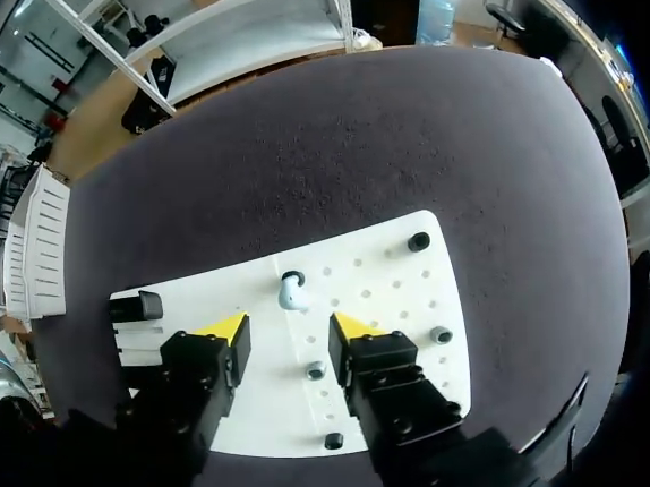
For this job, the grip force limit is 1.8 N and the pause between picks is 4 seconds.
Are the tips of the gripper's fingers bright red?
No, they are yellow.

Need depth of the point at column 230, row 221 from the camera. Round it.
~7 inches

How far from the camera would you say the black pegs near column 316, row 370 is? Round it.
~5 inches

What's the camera depth reading for the white board near column 390, row 278? Round it.
~6 inches

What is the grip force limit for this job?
The grip force limit is 1.8 N.

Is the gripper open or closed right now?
The gripper is open, with a gap between its two fingers.

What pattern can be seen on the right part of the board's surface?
It has a grid of small round grey dots or holes.

Give me the depth of the spot near column 293, row 293. Round it.
~5 inches

